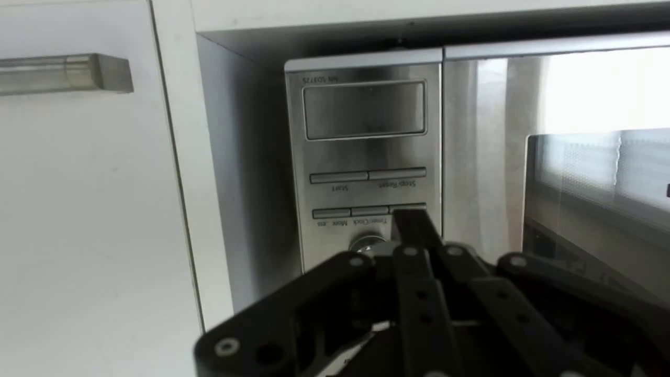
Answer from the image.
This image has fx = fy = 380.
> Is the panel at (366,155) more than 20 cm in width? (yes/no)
no
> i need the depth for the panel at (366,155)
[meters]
around 0.219 m
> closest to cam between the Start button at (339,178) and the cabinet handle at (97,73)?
the cabinet handle
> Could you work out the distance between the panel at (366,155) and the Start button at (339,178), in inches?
around 0.8 in
